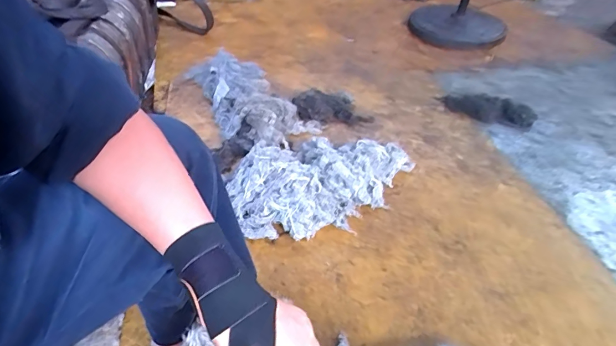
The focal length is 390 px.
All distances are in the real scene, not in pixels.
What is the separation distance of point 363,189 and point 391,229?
0.396ft

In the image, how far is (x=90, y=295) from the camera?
0.37 m

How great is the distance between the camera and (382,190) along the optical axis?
103.2 centimetres

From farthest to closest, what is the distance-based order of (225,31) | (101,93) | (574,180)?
1. (225,31)
2. (574,180)
3. (101,93)

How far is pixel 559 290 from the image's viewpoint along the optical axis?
2.722 ft

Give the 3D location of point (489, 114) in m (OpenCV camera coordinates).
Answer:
(0.575, -0.186, 1.306)

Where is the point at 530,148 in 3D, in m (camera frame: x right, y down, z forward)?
(0.639, -0.070, 1.185)

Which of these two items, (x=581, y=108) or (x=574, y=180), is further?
(x=581, y=108)

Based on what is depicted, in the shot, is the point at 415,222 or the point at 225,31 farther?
the point at 225,31

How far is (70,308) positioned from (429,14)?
1.83 m

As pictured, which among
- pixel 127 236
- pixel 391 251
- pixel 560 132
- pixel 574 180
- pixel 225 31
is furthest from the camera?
pixel 225 31

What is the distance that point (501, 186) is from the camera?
41.92 inches

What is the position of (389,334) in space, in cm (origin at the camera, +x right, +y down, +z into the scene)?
(15.8, 31.5, 76.4)

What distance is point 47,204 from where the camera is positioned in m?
0.35

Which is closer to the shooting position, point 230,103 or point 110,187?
point 110,187

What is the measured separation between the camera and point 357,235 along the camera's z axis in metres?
0.94

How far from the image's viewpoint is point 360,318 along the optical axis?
0.78 metres

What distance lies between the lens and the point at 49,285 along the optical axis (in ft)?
1.14

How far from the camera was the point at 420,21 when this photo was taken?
182.2 centimetres

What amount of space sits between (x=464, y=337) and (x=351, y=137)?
671 millimetres

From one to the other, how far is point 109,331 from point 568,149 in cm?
126.6

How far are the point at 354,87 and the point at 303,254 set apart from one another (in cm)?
77.0

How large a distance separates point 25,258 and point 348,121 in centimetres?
105.9
